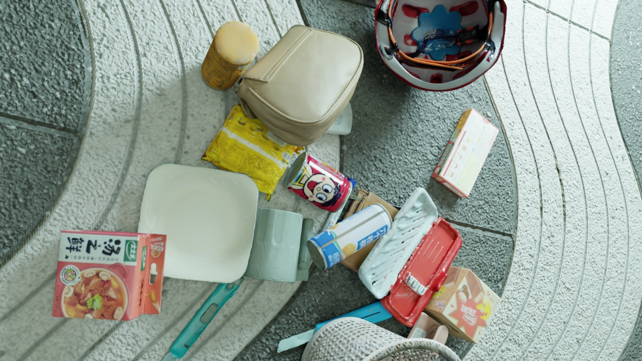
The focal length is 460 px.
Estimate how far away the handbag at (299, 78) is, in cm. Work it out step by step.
Edges: (347, 37), (277, 137)
Physical span: about 18.7 cm
Span in the image = sqrt((347 - 277)^2 + (137 - 37)^2) = 122 px
Depth = focal length * physical span / span in the image = 460 * 18.7 / 122 = 70.5 cm
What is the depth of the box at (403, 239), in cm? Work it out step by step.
Edges: (443, 218), (380, 303)
Physical span: about 18.4 cm
Span in the image = sqrt((443 - 380)^2 + (303 - 218)^2) = 106 px
Depth = focal length * physical span / span in the image = 460 * 18.4 / 106 = 79.8 cm
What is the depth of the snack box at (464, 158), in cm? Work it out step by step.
Edges: (483, 116), (448, 189)
Physical span: about 15.4 cm
Span in the image = sqrt((483 - 448)^2 + (189 - 116)^2) = 81 px
Depth = focal length * physical span / span in the image = 460 * 15.4 / 81 = 87.5 cm
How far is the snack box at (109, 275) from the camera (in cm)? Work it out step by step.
Edges: (56, 275), (163, 275)
Physical span: about 14.3 cm
Span in the image = 163 - 56 = 107 px
Depth = focal length * physical span / span in the image = 460 * 14.3 / 107 = 61.5 cm
